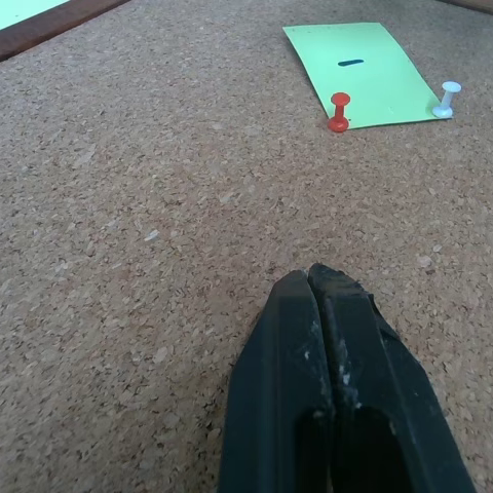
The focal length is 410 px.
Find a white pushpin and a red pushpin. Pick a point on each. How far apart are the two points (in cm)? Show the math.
White pushpin: at (447, 97), depth: about 15.3 cm
Red pushpin: at (340, 110), depth: about 14.3 cm
Offset in the image plane: about 4.3 cm
Depth offset = 15.3 - 14.3 = 1.0 cm
Straight-line distance = sqrt(offset in the image plane^2 + depth offset^2) = sqrt(4.3^2 + 1.0^2) = 4.4 cm
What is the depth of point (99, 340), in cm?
9.3
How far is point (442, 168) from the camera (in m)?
0.139
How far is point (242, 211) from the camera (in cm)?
12.0
